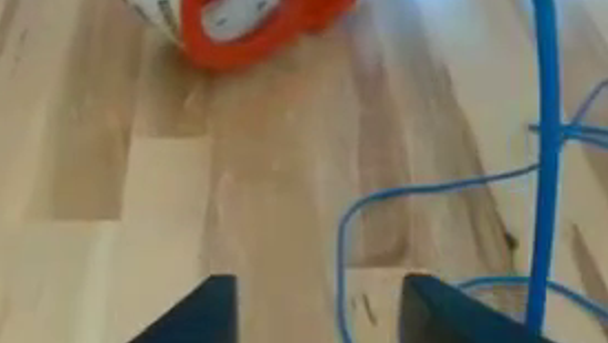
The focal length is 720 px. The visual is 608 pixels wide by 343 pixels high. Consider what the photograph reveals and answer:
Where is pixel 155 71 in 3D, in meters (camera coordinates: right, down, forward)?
(-0.080, -0.053, 0.379)

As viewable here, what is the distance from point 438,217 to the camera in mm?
321

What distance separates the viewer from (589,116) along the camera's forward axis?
37.6 cm

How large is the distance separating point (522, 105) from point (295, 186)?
0.434ft

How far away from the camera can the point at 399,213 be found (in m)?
0.321

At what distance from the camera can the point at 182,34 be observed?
0.335 metres

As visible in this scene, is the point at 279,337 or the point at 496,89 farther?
the point at 496,89

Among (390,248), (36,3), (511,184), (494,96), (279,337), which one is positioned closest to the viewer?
(279,337)

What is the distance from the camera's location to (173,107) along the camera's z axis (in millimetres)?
360

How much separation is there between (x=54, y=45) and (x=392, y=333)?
0.803 ft

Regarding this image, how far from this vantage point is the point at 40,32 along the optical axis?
1.300 ft

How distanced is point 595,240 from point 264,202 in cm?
14.3

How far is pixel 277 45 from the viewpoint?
1.266ft

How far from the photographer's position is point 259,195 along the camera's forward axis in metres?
0.323

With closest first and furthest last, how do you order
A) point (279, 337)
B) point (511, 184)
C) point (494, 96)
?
point (279, 337), point (511, 184), point (494, 96)

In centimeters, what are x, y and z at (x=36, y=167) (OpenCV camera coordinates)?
(-12.6, -0.2, 32.5)

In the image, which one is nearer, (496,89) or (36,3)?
(496,89)

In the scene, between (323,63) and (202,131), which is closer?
(202,131)

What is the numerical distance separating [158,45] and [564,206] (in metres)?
0.225

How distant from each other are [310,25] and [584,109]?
0.149 meters

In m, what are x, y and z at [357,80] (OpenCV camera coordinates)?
(0.027, -0.048, 0.384)

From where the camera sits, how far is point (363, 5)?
17.13 inches

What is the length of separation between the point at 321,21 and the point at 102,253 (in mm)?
188
